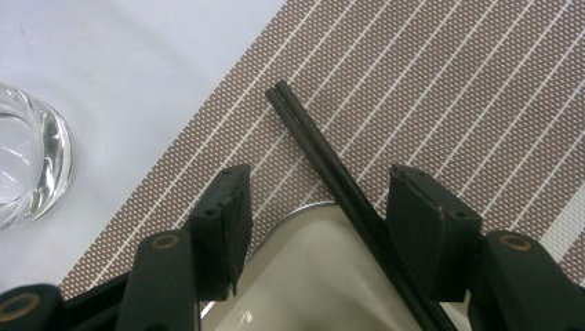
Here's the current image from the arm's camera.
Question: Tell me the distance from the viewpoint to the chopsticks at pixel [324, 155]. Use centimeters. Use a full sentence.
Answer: In this image, the depth of the chopsticks at pixel [324, 155] is roughly 13.0 centimeters.

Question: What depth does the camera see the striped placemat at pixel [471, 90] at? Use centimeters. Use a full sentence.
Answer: The image puts the striped placemat at pixel [471, 90] at a depth of 13.1 centimeters.

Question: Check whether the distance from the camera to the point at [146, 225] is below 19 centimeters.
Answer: Yes.

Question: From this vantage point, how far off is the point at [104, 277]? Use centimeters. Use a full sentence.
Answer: The estimated depth of the point at [104, 277] from the camera is 13.4 centimeters.

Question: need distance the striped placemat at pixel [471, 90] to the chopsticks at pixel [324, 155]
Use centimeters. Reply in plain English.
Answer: Straight-line distance, the striped placemat at pixel [471, 90] to the chopsticks at pixel [324, 155]: 7.0 centimeters.

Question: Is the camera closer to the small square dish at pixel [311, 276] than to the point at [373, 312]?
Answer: No.

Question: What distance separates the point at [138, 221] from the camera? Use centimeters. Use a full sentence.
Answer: The camera sees the point at [138, 221] at a depth of 13.5 centimeters.

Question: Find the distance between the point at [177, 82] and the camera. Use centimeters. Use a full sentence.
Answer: In camera coordinates, the point at [177, 82] has a depth of 13.8 centimeters.

